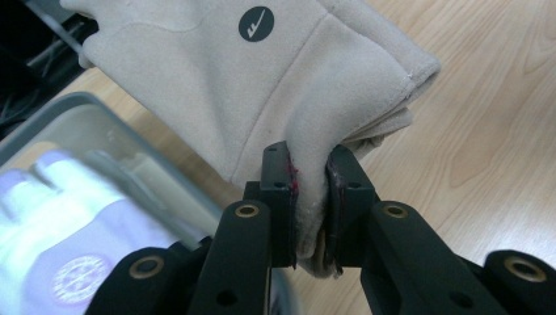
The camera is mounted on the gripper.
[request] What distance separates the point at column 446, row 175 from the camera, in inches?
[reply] about 8.6 in
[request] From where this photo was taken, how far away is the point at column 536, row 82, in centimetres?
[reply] about 23.6 cm
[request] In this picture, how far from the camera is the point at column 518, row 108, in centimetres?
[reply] about 23.0 cm
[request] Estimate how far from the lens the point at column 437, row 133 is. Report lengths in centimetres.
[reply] about 23.7 cm
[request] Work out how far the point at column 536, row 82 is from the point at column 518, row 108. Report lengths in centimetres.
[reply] about 3.2 cm
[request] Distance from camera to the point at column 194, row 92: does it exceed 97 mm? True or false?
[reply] true
